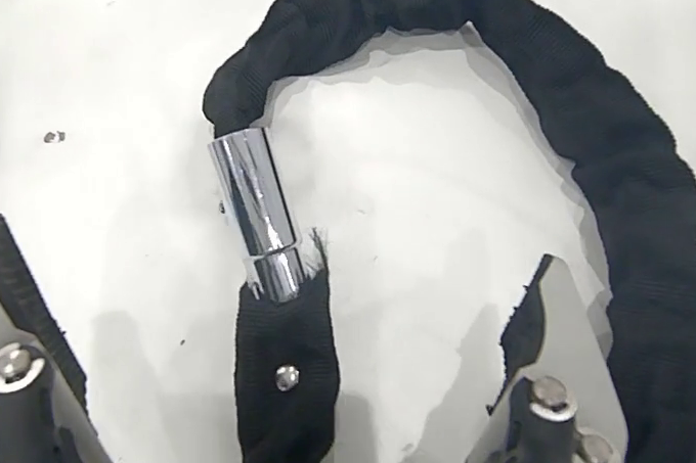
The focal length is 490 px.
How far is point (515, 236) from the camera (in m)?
0.16
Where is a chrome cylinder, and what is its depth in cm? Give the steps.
Pixel: (256, 209)
Edge pixels: (232, 133), (286, 301)
Apparent span = √((286 − 232)² + (301 − 133)²) = 176 px
Physical span ≈ 4.8 cm
Depth = focal length × physical span / apparent span = 490 × 4.8 / 176 = 13.4 cm
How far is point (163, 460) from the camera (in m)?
0.14
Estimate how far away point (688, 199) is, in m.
0.13
